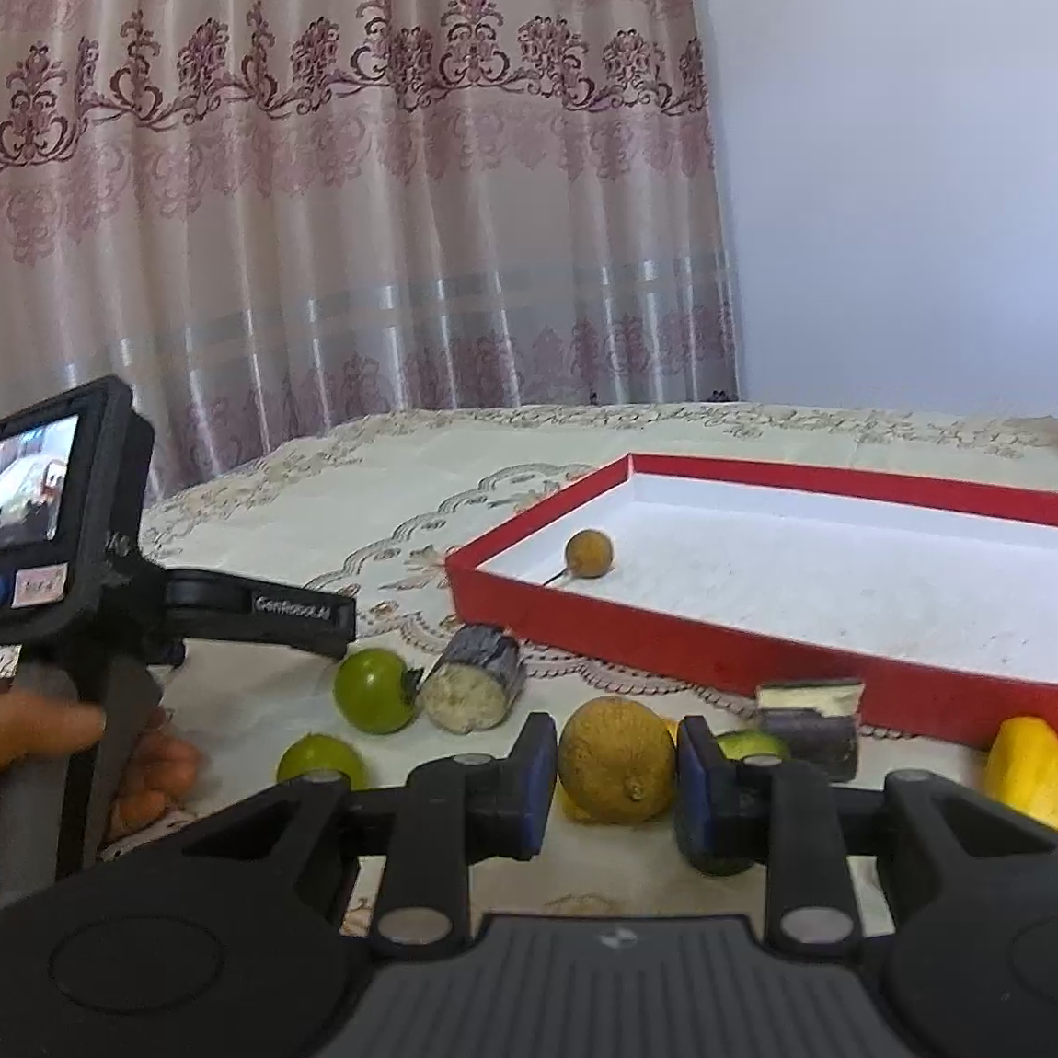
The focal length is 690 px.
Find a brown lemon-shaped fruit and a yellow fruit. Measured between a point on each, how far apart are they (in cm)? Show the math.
Brown lemon-shaped fruit: at (616, 762), depth ≈ 12.9 cm
Yellow fruit: at (1033, 769), depth ≈ 17.1 cm
Offset in the image plane ≈ 12.7 cm
Depth offset = 17.1 - 12.9 = 4.2 cm
Total distance = √(offset in the image plane² + depth offset²) = √(12.7² + 4.2²) = 13.4 cm
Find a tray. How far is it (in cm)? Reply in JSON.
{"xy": [728, 650], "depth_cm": 25.1}
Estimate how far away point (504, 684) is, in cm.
25.3
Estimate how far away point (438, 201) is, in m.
1.02
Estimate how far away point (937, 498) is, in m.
0.36
